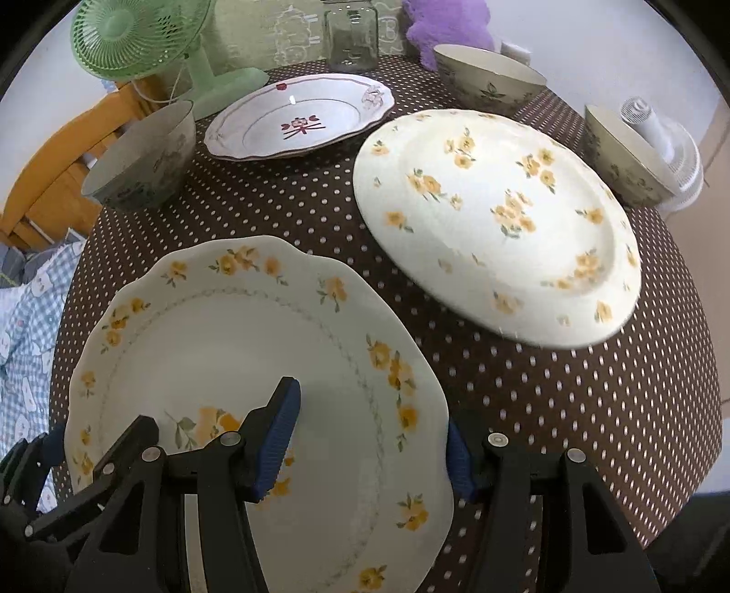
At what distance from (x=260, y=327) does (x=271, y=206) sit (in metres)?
0.10

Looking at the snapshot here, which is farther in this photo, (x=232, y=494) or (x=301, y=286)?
(x=301, y=286)

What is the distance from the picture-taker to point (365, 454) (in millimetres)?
104

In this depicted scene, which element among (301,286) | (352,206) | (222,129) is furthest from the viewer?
(222,129)

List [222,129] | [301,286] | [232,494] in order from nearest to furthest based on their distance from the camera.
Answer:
[232,494], [301,286], [222,129]

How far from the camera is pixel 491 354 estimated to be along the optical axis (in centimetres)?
13.5

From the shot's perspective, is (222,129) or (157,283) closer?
(157,283)

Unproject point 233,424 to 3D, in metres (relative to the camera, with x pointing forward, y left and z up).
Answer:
(0.117, 0.062, -0.054)

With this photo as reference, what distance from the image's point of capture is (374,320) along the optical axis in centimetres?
11.1

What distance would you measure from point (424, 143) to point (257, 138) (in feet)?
0.50

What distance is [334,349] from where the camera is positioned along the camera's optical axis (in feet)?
0.40

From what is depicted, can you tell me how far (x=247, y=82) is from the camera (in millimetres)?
278

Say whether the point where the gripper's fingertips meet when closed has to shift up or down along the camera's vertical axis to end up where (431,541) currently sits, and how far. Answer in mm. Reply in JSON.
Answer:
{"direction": "down", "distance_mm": 43}

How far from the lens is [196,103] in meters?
0.27

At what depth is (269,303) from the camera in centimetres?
13.1

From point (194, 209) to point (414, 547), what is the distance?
25.6 centimetres

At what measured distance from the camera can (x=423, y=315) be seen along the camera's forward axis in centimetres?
14.5

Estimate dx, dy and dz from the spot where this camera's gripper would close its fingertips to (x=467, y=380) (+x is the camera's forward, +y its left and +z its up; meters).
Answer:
(0.001, -0.051, 0.003)

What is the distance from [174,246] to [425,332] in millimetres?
187

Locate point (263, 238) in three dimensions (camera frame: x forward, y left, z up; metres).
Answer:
(0.129, 0.049, 0.036)

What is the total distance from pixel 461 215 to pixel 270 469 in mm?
167

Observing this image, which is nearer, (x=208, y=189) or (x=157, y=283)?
(x=157, y=283)

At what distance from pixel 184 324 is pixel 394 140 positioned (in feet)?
0.56

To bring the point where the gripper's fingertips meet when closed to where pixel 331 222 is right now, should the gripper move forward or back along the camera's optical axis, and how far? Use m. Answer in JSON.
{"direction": "forward", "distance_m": 0.042}

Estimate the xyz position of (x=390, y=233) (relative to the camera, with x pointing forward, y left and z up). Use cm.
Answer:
(12.6, -1.3, 3.6)

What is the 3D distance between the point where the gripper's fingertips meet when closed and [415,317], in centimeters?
4.5

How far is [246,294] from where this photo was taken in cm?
13.3
